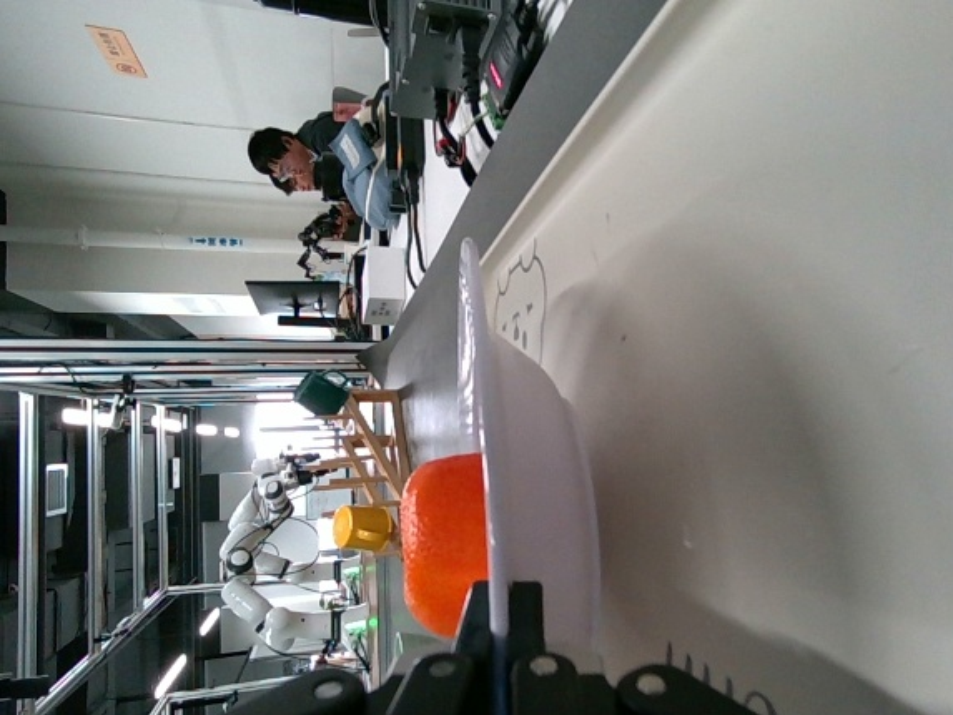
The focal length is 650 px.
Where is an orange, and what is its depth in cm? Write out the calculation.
Pixel: (441, 507)
Endpoints: (439, 459), (448, 636)
Span in the image = √((448 - 439)² + (636 - 459)²) = 177 px
True span ≈ 5.9 cm
Depth = focal length · true span / span in the image = 650 · 5.9 / 177 = 21.7 cm
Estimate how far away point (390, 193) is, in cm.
111.3
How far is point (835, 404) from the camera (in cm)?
13.2
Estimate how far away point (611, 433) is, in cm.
23.7
